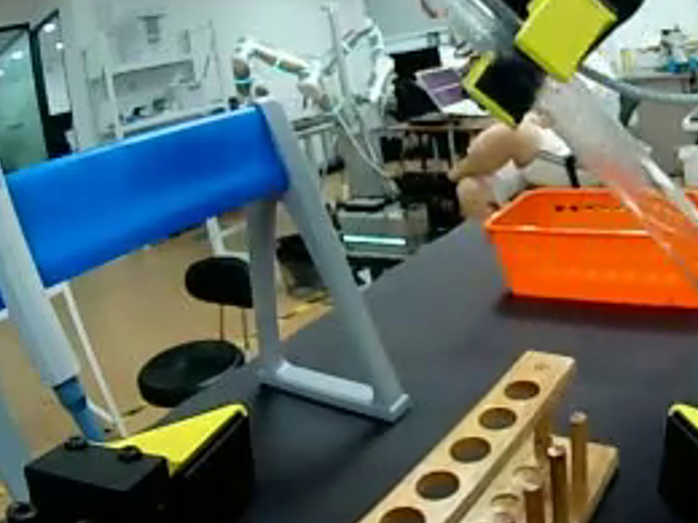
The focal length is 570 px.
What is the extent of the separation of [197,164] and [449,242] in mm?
543

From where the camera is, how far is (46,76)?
5087 millimetres

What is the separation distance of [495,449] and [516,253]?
0.36m

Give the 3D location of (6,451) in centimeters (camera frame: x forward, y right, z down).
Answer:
(25.2, -18.5, 10.3)

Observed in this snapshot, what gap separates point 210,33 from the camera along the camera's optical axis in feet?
16.18

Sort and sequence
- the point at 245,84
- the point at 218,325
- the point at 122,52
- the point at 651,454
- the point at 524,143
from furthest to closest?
the point at 122,52 > the point at 245,84 > the point at 218,325 > the point at 524,143 > the point at 651,454

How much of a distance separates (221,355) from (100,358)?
1396 millimetres

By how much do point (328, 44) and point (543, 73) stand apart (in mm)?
6409

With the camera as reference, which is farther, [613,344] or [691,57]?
[691,57]

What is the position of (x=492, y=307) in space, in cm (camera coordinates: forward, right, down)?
(62.8, 16.0, 5.3)

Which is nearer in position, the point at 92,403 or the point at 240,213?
the point at 92,403

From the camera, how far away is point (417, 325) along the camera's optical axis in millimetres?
626

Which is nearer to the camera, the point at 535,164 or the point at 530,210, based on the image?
the point at 530,210

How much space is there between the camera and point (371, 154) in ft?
10.24

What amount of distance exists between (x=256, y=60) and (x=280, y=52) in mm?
151

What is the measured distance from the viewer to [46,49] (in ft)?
16.16

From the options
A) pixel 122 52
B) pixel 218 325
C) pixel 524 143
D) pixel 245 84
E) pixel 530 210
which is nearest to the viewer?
pixel 530 210

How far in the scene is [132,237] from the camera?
0.34 m

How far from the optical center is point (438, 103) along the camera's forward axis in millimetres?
2678

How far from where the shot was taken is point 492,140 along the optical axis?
2.19 metres

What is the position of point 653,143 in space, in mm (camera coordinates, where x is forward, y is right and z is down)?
(3561, 2140, -821)

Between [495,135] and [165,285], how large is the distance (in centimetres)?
227.0

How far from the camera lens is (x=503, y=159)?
2.19 meters
